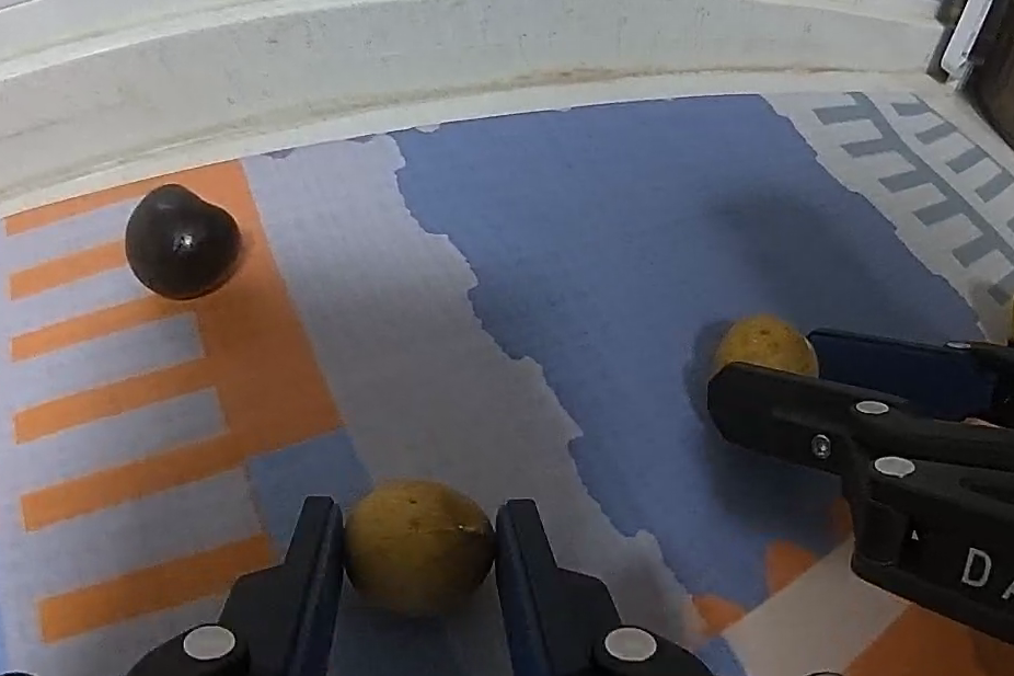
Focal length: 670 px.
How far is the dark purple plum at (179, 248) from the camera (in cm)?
17.1
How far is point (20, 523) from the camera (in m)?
0.125
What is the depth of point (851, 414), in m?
0.107
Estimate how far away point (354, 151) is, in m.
0.212
